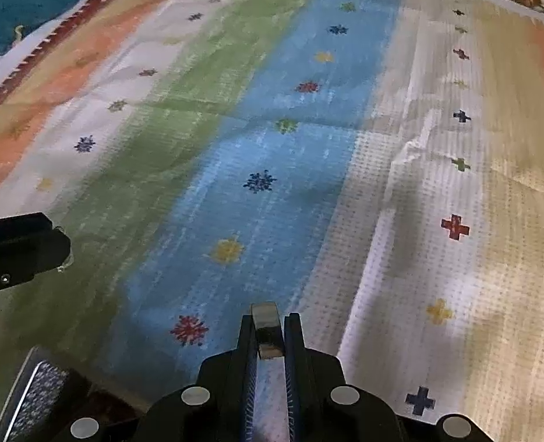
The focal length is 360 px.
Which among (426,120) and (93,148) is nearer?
(426,120)

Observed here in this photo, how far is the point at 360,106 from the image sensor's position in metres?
0.29

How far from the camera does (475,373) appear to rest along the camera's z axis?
0.553 ft

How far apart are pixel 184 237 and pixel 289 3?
351mm

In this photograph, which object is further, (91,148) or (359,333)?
(91,148)

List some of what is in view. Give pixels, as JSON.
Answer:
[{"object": "small silver ring", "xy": [267, 328]}]

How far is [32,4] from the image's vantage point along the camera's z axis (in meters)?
0.51

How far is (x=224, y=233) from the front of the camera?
0.800 ft

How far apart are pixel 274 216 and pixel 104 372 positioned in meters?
0.16

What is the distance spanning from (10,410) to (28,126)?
349mm

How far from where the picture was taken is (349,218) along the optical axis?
0.23 meters

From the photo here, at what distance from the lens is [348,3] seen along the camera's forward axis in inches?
15.77

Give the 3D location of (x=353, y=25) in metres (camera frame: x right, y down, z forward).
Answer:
(0.094, -0.230, 0.367)

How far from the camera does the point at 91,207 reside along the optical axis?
26.9cm

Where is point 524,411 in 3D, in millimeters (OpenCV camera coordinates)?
(152, 111, 152)

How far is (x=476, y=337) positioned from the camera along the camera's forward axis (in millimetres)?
180

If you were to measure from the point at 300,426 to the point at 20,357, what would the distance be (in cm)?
23.6

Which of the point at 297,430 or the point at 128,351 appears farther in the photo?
the point at 128,351
